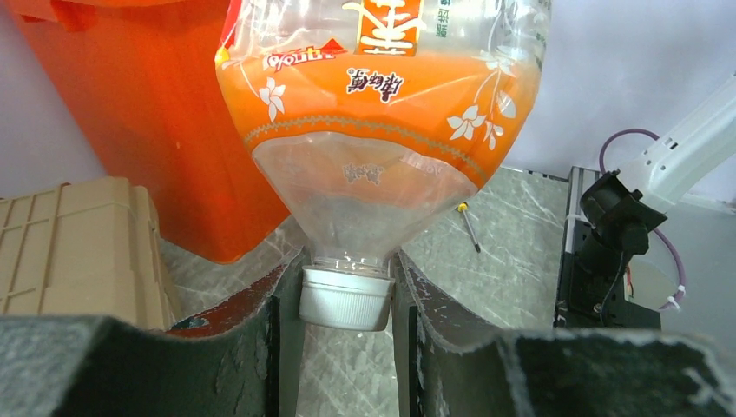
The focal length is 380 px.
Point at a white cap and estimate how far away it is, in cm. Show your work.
Pixel: (345, 299)
Edges: (342, 329), (349, 273)
Size in pixels = √((349 − 342)² + (329 − 273)²) = 56 px
True size ≈ 1.7 cm
Distance from the camera = focal length × true size / size in pixels = 380 × 1.7 / 56 = 11.5 cm
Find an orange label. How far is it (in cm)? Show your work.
Pixel: (390, 22)
Edges: (358, 28), (424, 28)
Size in pixels = 424 − 358 = 66 px
True size ≈ 1.9 cm
Distance from the camera = focal length × true size / size in pixels = 380 × 1.9 / 66 = 10.9 cm
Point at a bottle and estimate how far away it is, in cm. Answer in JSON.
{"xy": [379, 89], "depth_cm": 10.8}
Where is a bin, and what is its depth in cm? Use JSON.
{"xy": [123, 49], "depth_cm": 36.3}
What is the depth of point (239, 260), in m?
0.577
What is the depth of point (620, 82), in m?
0.651
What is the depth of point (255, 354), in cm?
7.3
